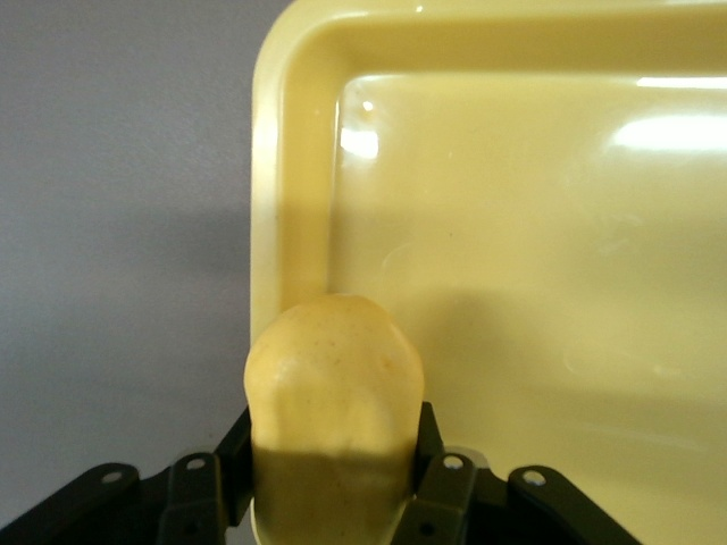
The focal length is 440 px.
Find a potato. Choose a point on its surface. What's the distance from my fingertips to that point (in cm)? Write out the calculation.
Where the fingertips would meet: pixel (339, 443), depth ≈ 16.4 cm
Potato: pixel (333, 409), depth ≈ 11.7 cm
Forward = object depth − fingertip depth = 11.7 − 16.4 = -4.7 cm
Right of the fingertips ≈ 0.1 cm
Down from the fingertips ≈ -2.7 cm
Distance = √(forward² + right² + down²) = √((-4.7)² + 0.1² + (-2.7)²) = 5.4 cm
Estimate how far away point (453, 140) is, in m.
0.183
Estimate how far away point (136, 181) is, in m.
0.238
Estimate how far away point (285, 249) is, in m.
0.195
